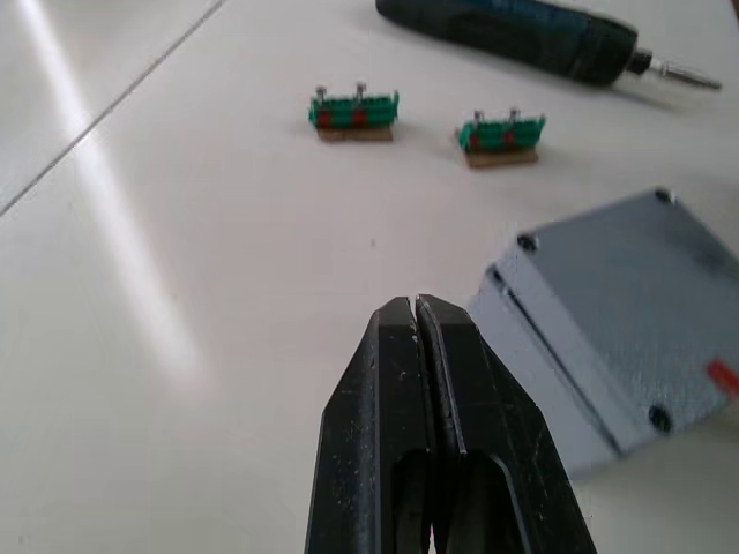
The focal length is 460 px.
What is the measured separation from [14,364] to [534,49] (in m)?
0.317

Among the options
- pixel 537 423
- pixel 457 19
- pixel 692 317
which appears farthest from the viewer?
pixel 457 19

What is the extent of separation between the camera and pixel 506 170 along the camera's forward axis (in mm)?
248

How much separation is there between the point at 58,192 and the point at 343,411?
0.695ft

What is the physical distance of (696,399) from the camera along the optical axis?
0.382 feet

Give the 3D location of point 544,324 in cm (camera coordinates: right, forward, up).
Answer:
(5.1, 13.3, -1.4)

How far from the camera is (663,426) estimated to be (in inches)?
4.48

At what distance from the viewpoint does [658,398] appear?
0.379ft

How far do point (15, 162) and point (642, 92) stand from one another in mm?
372

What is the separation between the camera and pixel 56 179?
0.214 m

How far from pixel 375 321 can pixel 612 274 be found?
92mm

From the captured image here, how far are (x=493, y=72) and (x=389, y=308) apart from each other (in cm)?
26.3

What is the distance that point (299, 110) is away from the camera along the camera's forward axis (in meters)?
0.254

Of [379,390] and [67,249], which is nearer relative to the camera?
[379,390]

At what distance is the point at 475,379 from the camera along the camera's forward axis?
2.60 inches

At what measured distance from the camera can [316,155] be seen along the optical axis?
237mm

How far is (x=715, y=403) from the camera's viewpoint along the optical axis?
11.7cm

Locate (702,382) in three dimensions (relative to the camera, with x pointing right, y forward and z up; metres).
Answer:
(0.088, 0.120, -0.028)

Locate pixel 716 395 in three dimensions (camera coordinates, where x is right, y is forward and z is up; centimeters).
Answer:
(9.1, 11.8, -3.1)

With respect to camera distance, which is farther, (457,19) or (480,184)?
(457,19)

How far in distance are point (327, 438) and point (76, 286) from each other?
17.0cm

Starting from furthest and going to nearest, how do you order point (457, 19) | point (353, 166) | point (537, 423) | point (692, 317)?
point (457, 19)
point (353, 166)
point (692, 317)
point (537, 423)

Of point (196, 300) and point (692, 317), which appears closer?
point (692, 317)
